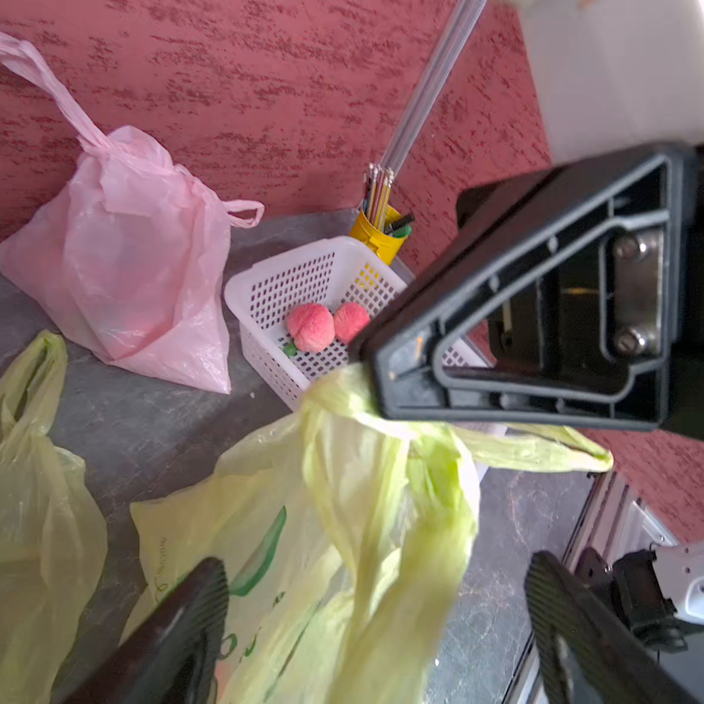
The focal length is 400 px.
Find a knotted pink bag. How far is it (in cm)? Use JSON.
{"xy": [129, 256], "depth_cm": 38.7}
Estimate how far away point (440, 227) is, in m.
0.857
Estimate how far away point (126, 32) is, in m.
0.398
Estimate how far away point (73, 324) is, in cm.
40.1
